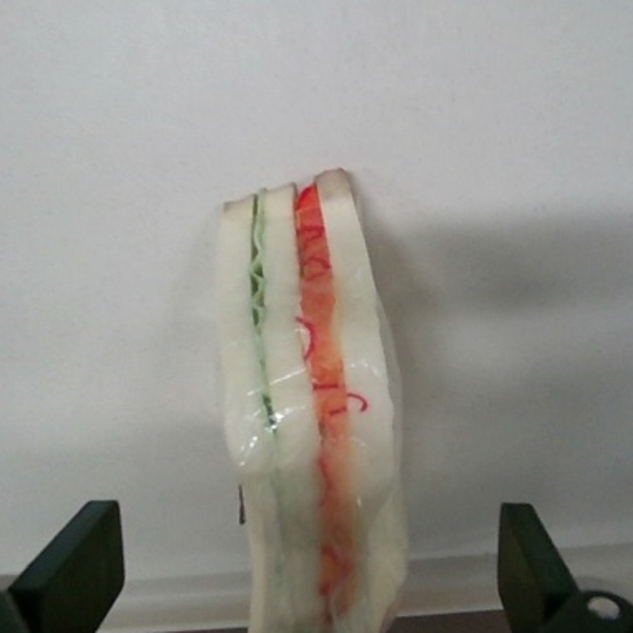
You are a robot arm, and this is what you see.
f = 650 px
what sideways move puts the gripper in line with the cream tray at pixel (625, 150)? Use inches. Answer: 4.1in right
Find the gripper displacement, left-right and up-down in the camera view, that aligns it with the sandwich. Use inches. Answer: 0.1in left, 1.0in up
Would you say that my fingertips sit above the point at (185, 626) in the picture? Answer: yes
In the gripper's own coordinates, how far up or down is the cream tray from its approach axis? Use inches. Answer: 3.7in up
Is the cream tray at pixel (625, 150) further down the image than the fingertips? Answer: no
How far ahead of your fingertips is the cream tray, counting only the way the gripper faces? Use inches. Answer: ~3.0in
